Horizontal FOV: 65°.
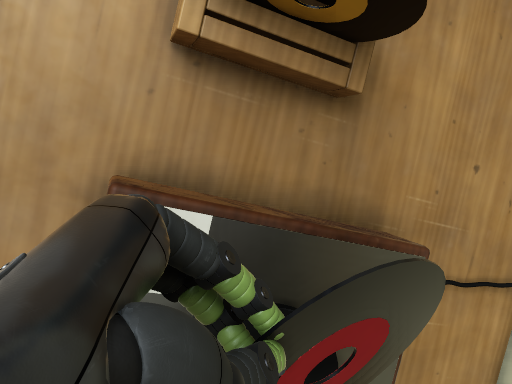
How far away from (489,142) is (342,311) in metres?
0.443

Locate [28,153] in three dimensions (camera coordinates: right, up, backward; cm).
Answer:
(-20.2, 3.4, -36.1)

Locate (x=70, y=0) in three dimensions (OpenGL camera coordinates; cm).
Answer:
(-16.3, 16.8, -35.6)

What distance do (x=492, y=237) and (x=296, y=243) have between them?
1.147 feet

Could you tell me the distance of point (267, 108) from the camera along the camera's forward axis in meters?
0.428

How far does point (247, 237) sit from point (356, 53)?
211 millimetres

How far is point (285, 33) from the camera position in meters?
0.372

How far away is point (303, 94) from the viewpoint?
439 mm

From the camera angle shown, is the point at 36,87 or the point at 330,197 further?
the point at 330,197

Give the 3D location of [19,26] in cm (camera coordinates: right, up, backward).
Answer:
(-20.2, 14.1, -34.6)

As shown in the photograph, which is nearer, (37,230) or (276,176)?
(37,230)

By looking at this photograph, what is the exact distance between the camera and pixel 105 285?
9.5cm

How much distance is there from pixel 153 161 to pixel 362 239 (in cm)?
21.6

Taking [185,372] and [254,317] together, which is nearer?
[185,372]

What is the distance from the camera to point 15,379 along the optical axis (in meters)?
0.067

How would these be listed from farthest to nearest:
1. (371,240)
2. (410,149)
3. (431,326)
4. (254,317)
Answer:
(431,326) → (410,149) → (371,240) → (254,317)

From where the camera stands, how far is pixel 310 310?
18.3 cm

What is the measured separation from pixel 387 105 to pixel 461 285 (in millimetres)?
265

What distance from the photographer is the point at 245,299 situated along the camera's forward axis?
17.4cm

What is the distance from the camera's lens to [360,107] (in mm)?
464

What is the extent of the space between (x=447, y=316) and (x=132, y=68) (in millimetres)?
500

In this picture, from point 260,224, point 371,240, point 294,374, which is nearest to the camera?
point 294,374

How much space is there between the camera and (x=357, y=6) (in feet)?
1.076
